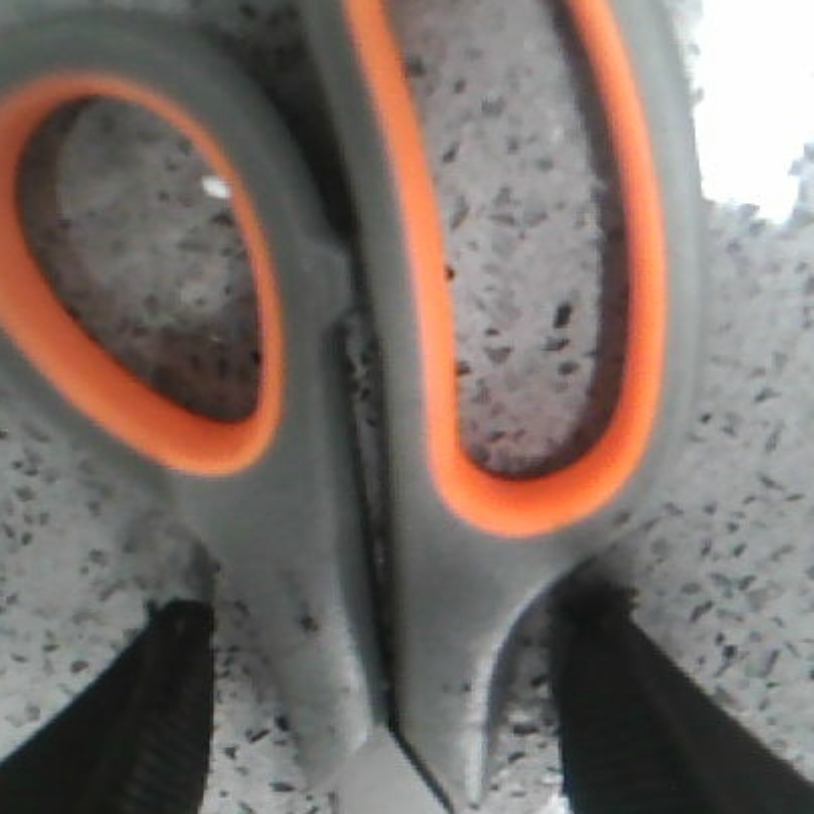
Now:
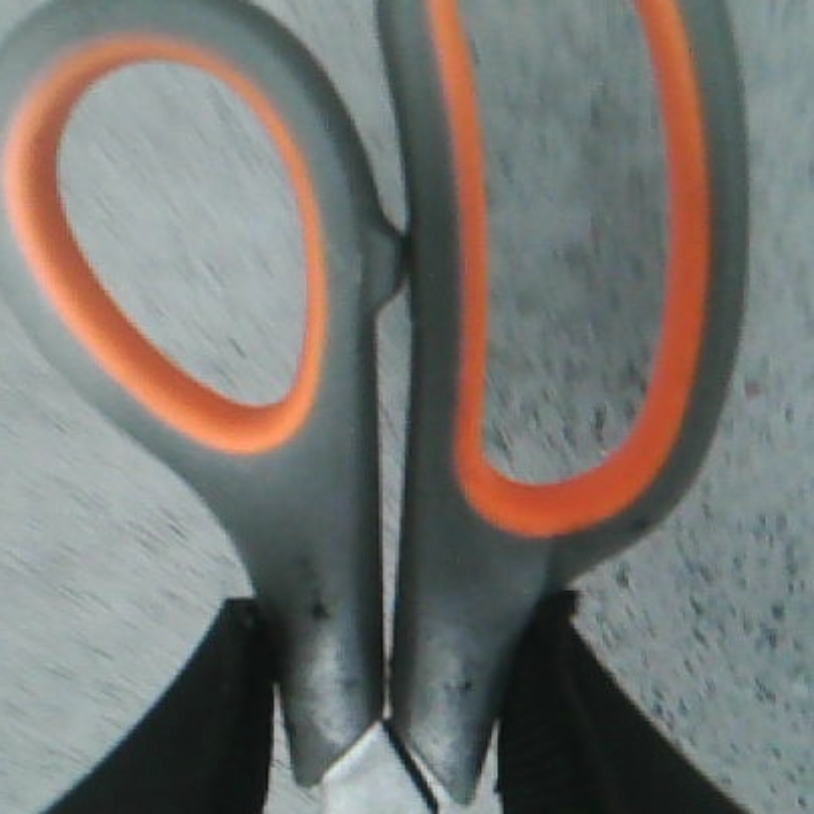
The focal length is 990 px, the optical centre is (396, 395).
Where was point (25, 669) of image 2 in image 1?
out of view
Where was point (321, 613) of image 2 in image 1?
moved
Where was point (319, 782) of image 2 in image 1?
moved
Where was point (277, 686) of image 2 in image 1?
on the gripper
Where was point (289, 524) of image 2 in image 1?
moved
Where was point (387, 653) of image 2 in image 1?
moved
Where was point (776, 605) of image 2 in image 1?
out of view
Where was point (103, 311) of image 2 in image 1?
moved
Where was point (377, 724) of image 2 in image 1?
moved
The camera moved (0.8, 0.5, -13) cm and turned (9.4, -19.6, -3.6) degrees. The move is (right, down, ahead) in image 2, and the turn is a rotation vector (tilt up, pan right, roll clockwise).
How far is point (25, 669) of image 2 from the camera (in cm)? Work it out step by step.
Same point in image 1: out of view, so can't triangulate
Depth: about 32.1 cm
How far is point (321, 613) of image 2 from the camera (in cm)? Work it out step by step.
Same point in image 1: it moved, so can't triangulate
Depth: about 10.2 cm
